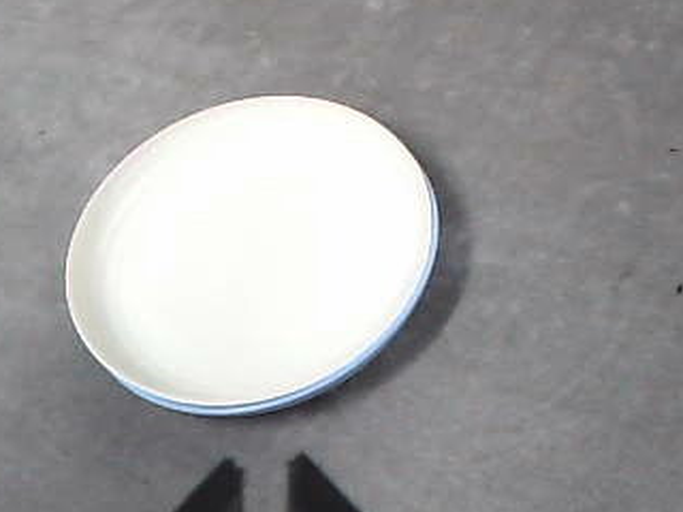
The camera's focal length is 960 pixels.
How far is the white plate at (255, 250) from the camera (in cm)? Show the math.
Real size ~ 20.1 cm
Edge pixels: (83, 340), (421, 171)
Size in the image = sqrt((421 - 83)**2 + (340 - 171)**2) = 378 px
Distance from the camera = focal length * real size / size in the image = 960 * 20.1 / 378 = 51.0 cm
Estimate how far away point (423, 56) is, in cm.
60.0
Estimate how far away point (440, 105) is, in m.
0.57
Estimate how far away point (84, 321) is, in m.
0.52
